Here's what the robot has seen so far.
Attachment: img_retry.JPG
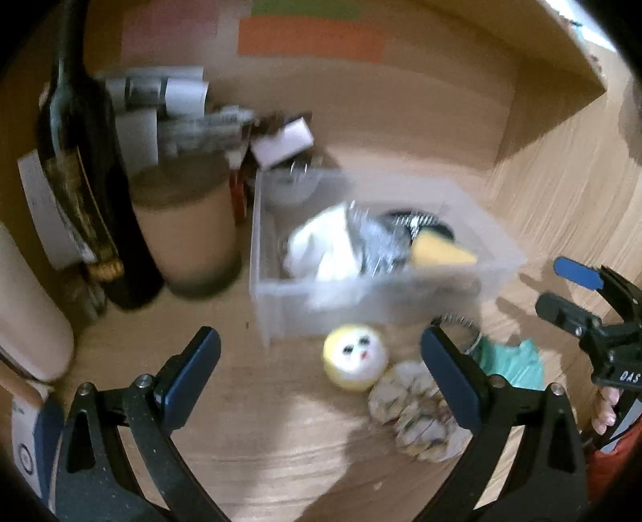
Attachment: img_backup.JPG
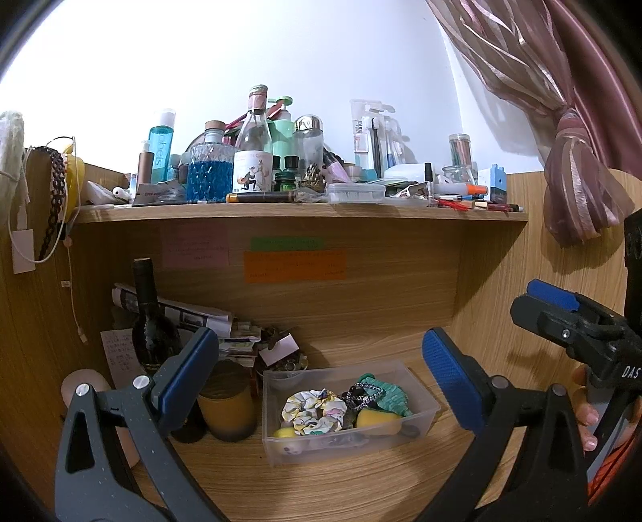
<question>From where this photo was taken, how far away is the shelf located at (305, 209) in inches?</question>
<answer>~10.3 inches</answer>
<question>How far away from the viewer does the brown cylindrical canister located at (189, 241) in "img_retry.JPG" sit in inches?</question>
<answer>~6.6 inches</answer>
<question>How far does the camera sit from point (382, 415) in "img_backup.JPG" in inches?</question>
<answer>~11.7 inches</answer>
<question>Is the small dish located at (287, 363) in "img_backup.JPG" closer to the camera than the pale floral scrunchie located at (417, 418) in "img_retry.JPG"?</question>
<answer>no</answer>
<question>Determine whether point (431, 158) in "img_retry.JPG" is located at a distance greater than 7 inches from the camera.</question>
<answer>yes</answer>
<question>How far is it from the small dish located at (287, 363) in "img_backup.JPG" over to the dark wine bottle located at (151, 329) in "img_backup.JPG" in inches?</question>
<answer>~10.6 inches</answer>
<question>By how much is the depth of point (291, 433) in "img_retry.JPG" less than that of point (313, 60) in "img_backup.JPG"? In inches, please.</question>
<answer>11.5 inches</answer>
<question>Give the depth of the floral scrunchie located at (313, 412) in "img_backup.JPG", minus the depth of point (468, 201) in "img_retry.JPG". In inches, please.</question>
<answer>1.6 inches</answer>
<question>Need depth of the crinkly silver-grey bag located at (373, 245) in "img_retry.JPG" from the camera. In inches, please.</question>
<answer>~8.0 inches</answer>
